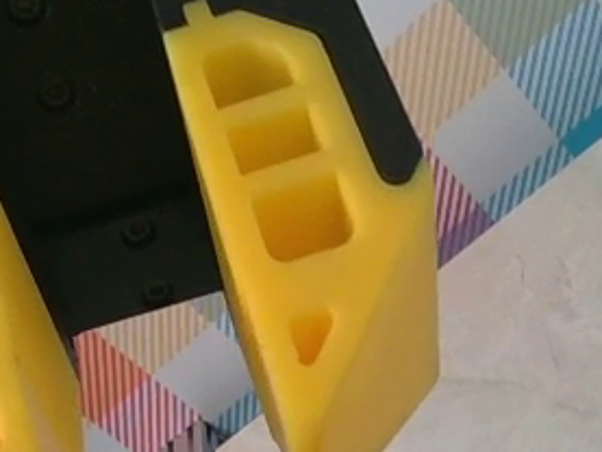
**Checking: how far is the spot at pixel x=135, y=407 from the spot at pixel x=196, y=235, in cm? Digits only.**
74.4

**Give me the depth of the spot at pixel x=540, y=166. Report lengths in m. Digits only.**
0.825

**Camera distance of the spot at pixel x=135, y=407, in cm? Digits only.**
86.4

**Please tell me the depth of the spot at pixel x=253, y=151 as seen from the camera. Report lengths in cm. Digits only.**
11.0

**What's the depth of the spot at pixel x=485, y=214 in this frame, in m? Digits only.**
0.833

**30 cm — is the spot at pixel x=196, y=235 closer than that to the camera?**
Yep

